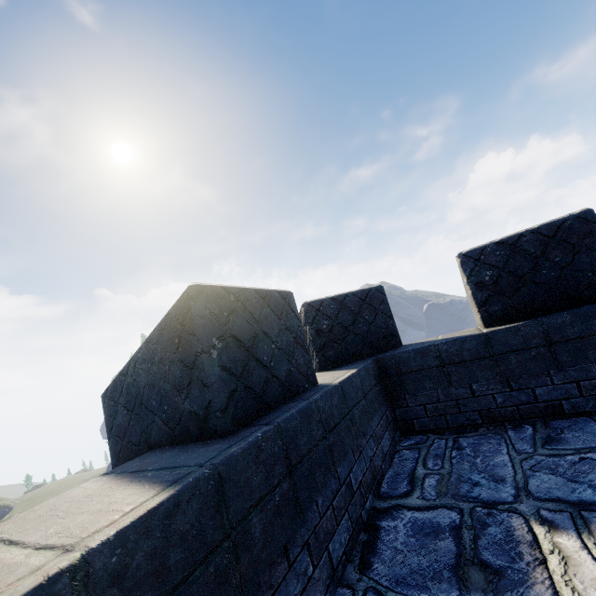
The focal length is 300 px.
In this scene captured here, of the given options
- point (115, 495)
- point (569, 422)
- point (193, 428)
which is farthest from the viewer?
point (569, 422)

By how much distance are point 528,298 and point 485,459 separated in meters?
1.87

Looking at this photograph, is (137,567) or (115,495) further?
(115,495)

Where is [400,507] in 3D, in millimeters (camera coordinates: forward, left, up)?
(2359, -815, -1655)

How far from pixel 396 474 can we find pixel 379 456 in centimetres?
21

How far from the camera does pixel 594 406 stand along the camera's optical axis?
2.92 m

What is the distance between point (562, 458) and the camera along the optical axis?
2.39 metres

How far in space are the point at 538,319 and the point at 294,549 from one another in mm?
3193

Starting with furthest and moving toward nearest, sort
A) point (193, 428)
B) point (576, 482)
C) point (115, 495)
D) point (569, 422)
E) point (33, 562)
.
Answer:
point (569, 422), point (576, 482), point (193, 428), point (115, 495), point (33, 562)

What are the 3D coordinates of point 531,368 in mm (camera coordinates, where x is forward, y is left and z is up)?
(3154, -2469, -744)

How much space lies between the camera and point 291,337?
9.09 ft

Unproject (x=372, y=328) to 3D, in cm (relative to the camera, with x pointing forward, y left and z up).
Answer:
(434, -108, -44)

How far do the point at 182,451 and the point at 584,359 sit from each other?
12.2ft

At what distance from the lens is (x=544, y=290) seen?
3.33 metres

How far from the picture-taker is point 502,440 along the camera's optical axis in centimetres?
296

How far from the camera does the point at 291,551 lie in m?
1.53

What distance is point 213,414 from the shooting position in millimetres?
1801

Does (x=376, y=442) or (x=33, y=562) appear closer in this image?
(x=33, y=562)

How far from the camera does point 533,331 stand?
315 cm

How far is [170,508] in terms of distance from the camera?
1.08 metres

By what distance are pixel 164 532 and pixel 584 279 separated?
424 cm

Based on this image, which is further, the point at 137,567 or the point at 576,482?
the point at 576,482

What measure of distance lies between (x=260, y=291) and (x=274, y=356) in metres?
0.56
